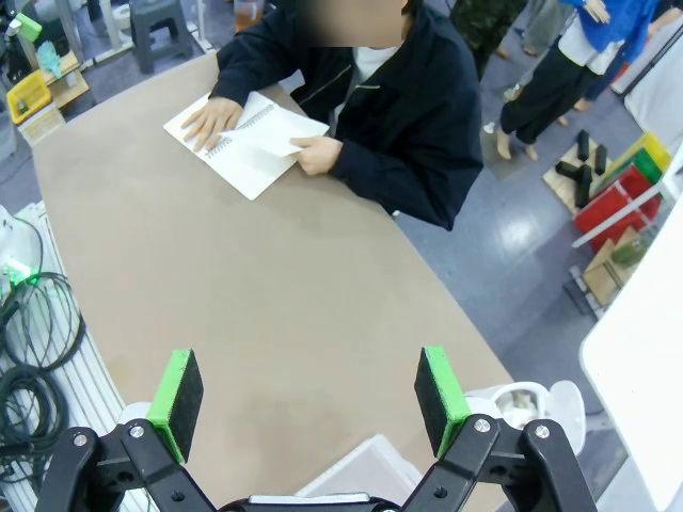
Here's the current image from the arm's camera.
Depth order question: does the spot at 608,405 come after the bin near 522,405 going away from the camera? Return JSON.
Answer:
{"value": true}
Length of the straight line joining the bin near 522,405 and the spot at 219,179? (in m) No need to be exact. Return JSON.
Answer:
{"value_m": 0.68}
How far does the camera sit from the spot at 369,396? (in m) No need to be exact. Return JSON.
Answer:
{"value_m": 0.63}
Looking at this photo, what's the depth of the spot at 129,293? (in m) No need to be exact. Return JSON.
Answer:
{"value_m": 0.62}
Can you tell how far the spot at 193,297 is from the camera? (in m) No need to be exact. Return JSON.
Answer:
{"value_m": 0.64}
